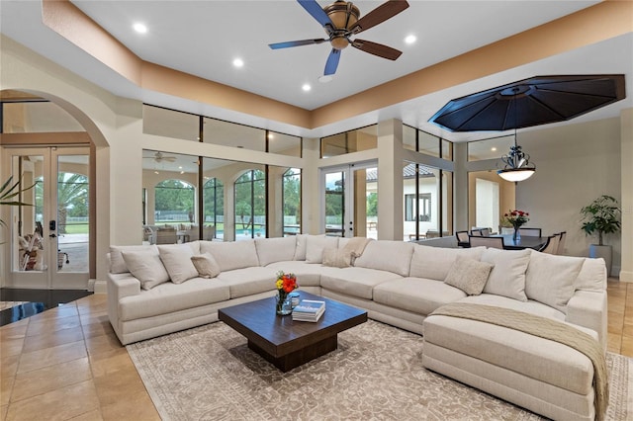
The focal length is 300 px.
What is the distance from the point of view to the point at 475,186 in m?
8.43

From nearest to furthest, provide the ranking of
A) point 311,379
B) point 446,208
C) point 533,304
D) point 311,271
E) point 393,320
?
point 311,379 < point 533,304 < point 393,320 < point 311,271 < point 446,208

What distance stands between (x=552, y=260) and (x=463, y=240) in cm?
327

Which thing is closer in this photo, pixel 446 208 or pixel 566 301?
pixel 566 301

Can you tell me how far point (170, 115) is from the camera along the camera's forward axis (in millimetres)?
5438

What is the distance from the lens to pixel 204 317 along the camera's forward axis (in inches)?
139

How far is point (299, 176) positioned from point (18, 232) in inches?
212

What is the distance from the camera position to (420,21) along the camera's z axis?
351 centimetres

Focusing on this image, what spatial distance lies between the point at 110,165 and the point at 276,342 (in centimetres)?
409

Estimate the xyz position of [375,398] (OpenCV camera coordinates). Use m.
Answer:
(0.43, 1.36, 2.18)

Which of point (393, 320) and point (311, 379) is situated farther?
point (393, 320)

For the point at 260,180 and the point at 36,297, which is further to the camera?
the point at 260,180

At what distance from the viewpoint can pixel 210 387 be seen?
2.32 meters

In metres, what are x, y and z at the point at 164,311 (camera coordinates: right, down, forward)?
(-1.62, 1.08, 3.22)

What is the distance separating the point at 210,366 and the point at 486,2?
453 cm

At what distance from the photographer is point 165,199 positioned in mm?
5516

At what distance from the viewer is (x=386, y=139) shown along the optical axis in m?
5.98

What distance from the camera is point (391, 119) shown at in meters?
5.88

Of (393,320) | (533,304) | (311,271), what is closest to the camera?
(533,304)

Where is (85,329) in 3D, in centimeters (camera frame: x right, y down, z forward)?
(-263, 136, 343)

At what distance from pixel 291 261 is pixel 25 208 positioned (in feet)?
15.7

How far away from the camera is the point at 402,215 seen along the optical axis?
6023 millimetres

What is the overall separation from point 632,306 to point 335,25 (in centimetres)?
534
